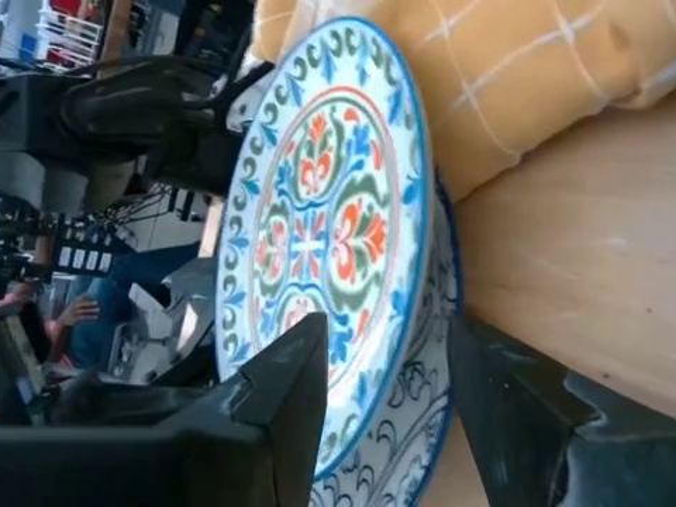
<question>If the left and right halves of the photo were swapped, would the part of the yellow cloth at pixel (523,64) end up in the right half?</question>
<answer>no</answer>
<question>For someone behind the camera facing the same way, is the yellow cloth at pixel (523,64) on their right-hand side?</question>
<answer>yes</answer>
